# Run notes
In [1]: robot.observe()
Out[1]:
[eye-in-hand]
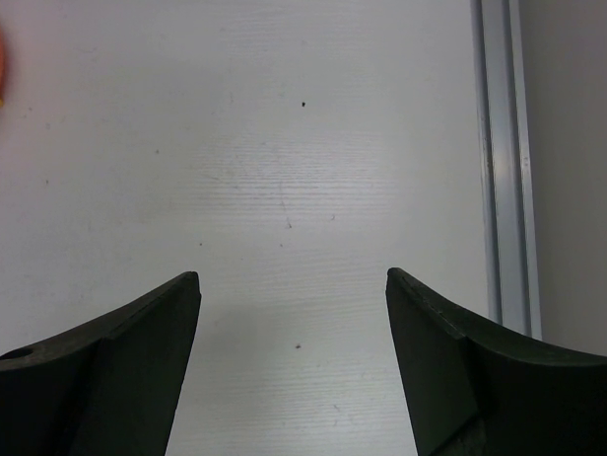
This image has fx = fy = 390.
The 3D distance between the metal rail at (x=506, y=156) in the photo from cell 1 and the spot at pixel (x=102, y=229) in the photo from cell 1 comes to thirty-six centimetres.
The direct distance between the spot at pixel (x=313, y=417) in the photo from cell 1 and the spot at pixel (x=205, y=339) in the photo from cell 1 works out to eleven centimetres.
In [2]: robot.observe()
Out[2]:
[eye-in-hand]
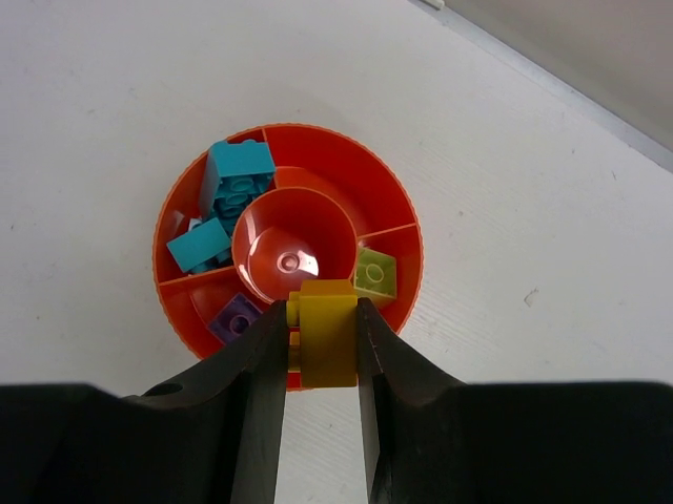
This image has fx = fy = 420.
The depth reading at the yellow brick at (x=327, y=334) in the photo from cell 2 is fourteen centimetres.
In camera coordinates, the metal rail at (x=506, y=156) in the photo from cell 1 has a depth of thirty-six centimetres.
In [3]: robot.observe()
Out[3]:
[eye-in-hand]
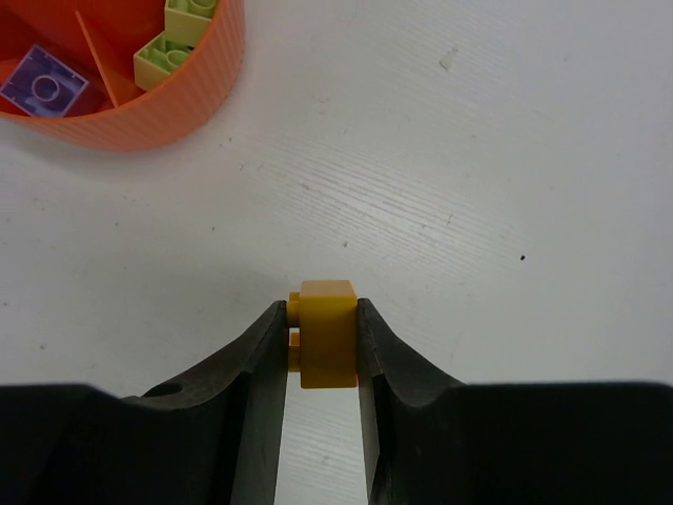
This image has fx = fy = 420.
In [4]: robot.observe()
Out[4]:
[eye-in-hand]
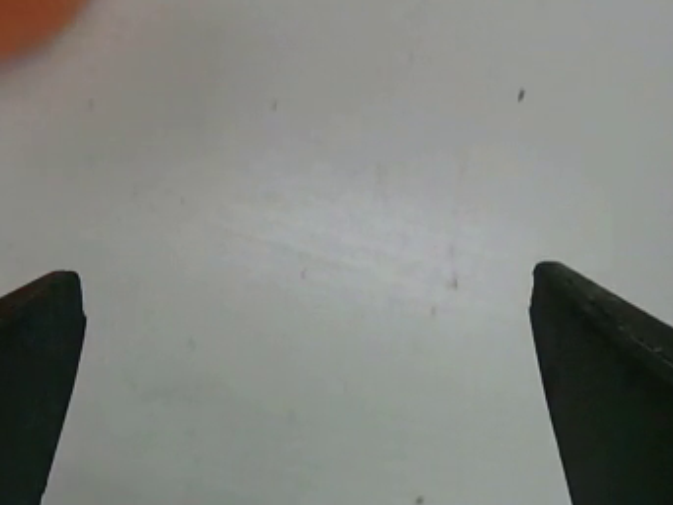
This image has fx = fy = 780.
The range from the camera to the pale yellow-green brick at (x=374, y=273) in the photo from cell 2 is twenty-seven centimetres.
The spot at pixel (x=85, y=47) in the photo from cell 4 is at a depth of thirty-six centimetres.
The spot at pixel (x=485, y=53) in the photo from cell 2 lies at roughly thirty-seven centimetres from the camera.
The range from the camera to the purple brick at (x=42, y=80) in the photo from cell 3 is twenty-one centimetres.
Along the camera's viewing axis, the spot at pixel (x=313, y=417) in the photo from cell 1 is thirty-three centimetres out.
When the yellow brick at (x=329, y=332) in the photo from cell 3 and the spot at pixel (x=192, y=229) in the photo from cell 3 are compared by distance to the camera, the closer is the yellow brick at (x=329, y=332) in the photo from cell 3.
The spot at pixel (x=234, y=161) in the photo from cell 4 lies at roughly thirty-six centimetres from the camera.
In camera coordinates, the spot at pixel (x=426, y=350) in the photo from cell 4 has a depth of thirty-seven centimetres.
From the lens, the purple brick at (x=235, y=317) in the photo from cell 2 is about twenty-six centimetres away.
